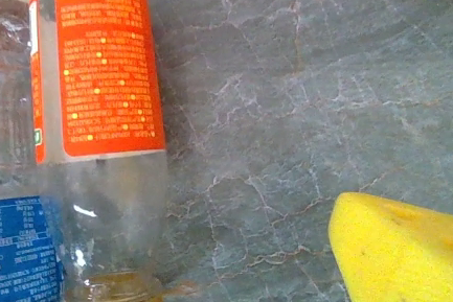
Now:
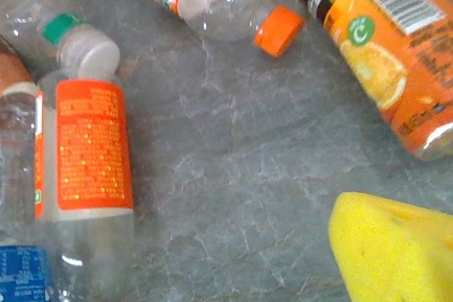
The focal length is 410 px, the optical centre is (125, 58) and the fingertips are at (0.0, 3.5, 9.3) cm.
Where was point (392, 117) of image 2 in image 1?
out of view
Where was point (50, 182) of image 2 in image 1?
[53, 118]
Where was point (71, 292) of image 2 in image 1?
[88, 249]
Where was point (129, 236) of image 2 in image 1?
[162, 182]
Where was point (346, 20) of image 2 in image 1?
out of view
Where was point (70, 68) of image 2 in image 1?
out of view
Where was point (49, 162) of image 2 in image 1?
[50, 92]
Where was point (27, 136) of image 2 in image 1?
[24, 57]
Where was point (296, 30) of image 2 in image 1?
out of view
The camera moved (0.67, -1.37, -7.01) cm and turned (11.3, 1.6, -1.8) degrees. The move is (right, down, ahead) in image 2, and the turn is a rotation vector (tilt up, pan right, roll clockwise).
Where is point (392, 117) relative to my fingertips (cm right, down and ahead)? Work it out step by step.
Same point in image 1: out of view, so can't triangulate
Estimated depth ≈ 20.2 cm
Right of the camera ≈ 13.3 cm
Down from the camera ≈ 3.0 cm
Offset = (right, down, depth) - fingertips = (13.3, 3.0, 20.2) - (0.0, 3.5, 9.3) = (13.3, -0.5, 10.9) cm
Between the fingers? no
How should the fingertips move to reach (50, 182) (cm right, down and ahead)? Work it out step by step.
Same point in image 1: (53, 118)
Lens distortion: small
Corrected for the turn = (53, 118) rotated by (-11.3, -1.6, 1.8) degrees = (34, 202)
Shift in y = 202 - 182 = 20 px
Pixels from centre = 202 - 58 = 144 px
Depth = (focal length * move down - pixels from centre * move ahead) / shift = (410 * (-1.37) - 144 * (-7.01)) / 20 = (-561.7 - (-1009.44)) / 20 = 447.74 / 20 = 22.4 cm
Right of the camera = (x - centre x) * depth / focal length = (50 - 125) * 22.4 / 410 = -4.1 cm
Down from the camera = (y - centre y) * depth / focal length = (182 - 58) * 22.4 / 410 = 6.8 cm
Offset = (right, down, depth) - fingertips = (-4.1, 6.8, 22.4) - (0.0, 3.5, 9.3) = (-4.1, 3.3, 13.1) cm
Between the fingers? no
